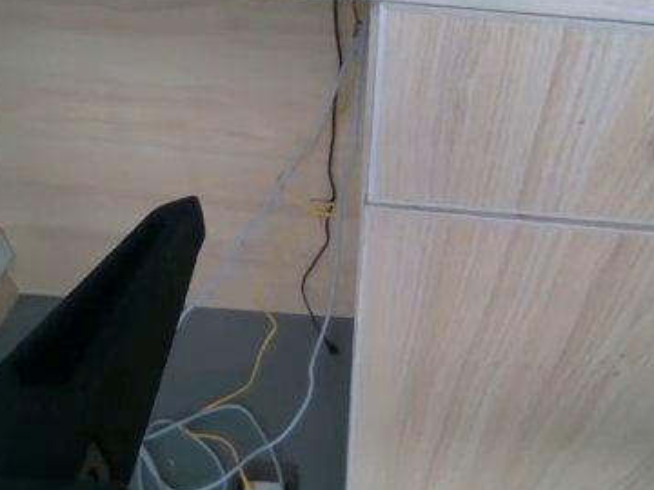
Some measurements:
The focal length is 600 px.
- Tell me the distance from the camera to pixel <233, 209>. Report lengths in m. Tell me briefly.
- The range from the camera to pixel <233, 209> is 1.126 metres.
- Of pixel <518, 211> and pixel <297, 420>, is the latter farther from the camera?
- Yep
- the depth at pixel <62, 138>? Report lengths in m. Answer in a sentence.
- Relative to the camera, pixel <62, 138> sits at a depth of 1.070 metres.
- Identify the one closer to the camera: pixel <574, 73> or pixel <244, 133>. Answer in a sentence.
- In this photo, of pixel <574, 73> and pixel <244, 133>, the one closer to the camera is pixel <574, 73>.
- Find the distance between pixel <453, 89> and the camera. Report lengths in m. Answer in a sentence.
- In this image, the depth of pixel <453, 89> is roughly 0.304 metres.
